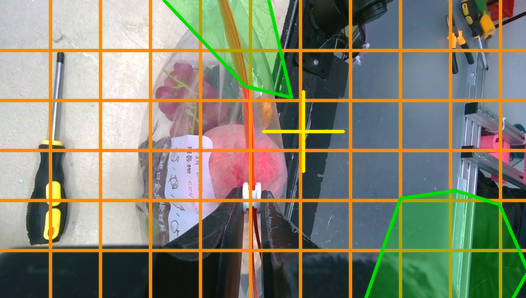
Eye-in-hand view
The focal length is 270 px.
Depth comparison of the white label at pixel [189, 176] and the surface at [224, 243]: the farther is the white label at pixel [189, 176].
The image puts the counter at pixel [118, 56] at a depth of 12.3 in.
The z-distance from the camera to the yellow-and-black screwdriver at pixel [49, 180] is 10.1 in.
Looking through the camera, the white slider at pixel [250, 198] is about 5.1 in away.
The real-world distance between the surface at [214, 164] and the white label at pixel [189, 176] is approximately 0.9 in.
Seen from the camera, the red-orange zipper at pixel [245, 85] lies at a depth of 5.5 in.
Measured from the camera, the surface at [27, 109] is 10.7 in away.
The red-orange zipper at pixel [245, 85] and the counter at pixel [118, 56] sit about 9.9 in from each other.
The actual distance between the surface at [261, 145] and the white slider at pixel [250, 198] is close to 1.5 in.
